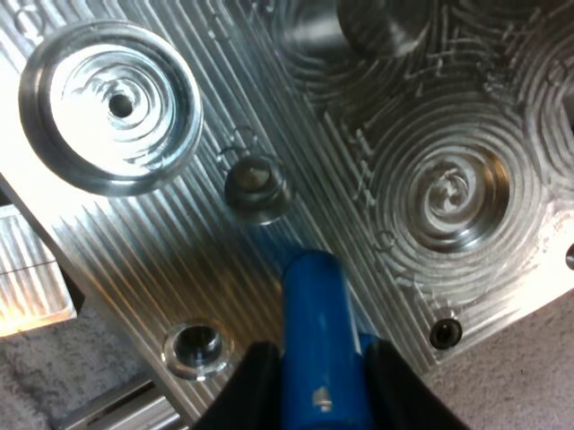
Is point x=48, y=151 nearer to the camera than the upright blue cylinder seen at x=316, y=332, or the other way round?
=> The upright blue cylinder seen at x=316, y=332
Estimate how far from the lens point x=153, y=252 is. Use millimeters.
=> 140 mm
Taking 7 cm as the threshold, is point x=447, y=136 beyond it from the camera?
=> Yes
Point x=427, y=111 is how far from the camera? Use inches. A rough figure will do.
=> 6 in
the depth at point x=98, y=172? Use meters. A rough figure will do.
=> 0.13 m
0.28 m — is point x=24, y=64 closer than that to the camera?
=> Yes
